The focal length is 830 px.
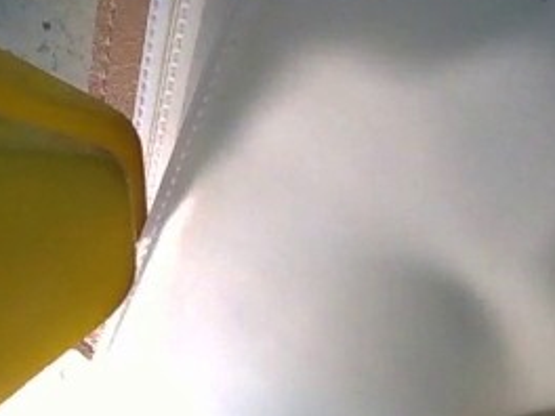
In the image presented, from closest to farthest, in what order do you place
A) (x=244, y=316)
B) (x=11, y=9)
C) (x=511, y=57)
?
(x=511, y=57)
(x=244, y=316)
(x=11, y=9)

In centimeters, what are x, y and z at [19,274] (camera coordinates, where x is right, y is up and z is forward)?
(-2.2, -0.6, 7.0)

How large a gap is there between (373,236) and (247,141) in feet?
0.071

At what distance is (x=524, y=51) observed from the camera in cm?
7.9

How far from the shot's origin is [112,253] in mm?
77

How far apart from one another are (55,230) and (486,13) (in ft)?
0.150

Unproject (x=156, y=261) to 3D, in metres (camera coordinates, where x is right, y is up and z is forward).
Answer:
(-0.018, -0.008, 0.124)

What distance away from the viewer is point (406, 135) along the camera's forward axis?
0.090 m

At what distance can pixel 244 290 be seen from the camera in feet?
0.373

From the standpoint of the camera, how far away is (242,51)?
4.05 inches

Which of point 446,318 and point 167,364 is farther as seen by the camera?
point 167,364

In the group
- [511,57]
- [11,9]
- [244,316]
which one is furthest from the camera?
[11,9]

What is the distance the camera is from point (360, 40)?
0.091 metres

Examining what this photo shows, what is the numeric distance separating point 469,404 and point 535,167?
3.0 centimetres

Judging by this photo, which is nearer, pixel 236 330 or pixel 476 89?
pixel 476 89

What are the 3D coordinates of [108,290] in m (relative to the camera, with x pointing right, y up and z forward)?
(-0.016, -0.008, 0.078)

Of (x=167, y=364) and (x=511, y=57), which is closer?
(x=511, y=57)

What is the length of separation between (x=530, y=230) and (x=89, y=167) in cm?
4.4

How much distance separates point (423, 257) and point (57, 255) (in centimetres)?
4.1

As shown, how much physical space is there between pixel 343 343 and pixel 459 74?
0.038m

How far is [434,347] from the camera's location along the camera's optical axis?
95 millimetres

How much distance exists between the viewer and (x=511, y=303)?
3.43 inches

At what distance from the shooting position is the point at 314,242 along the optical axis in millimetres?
104
